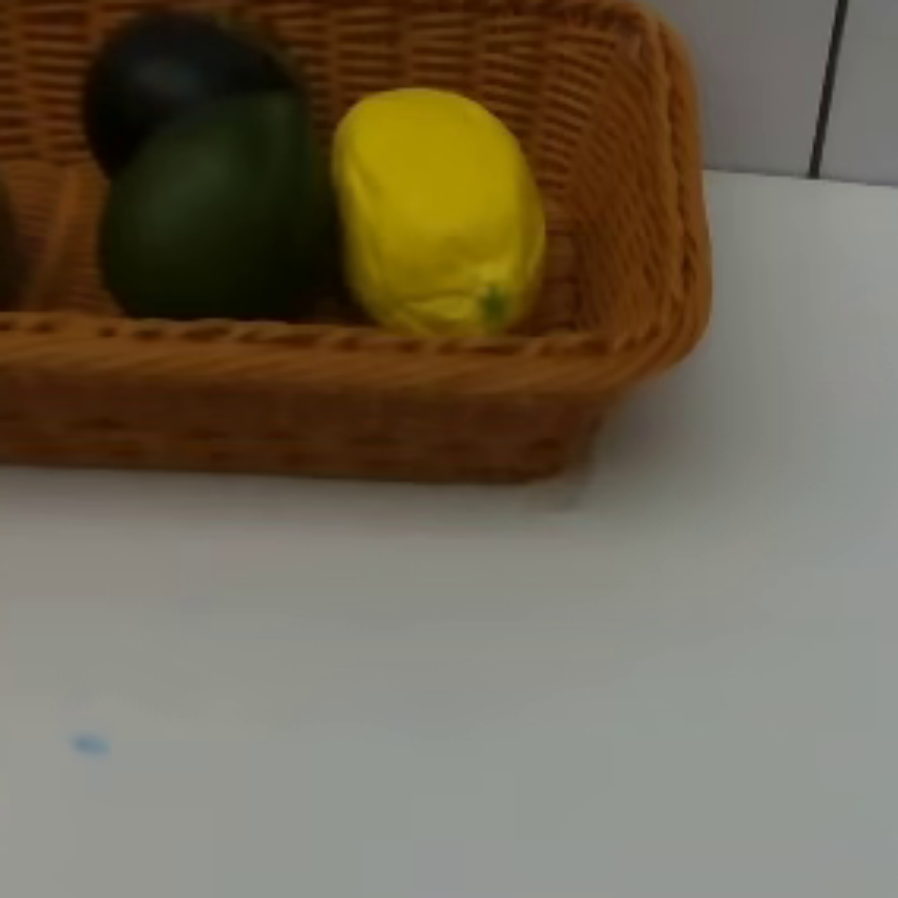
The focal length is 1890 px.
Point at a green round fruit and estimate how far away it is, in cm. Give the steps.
Location: (218, 218)
Opposite edges: (103, 219), (332, 200)
Size in pixels = √((332 − 103)² + (219 − 200)²) = 230 px
Physical size ≈ 6.4 cm
Distance from the camera = focal length × physical size / size in pixels = 1890 × 6.4 / 230 = 52.6 cm
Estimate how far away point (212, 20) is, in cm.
58.3
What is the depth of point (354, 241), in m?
0.551
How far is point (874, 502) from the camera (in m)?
0.575
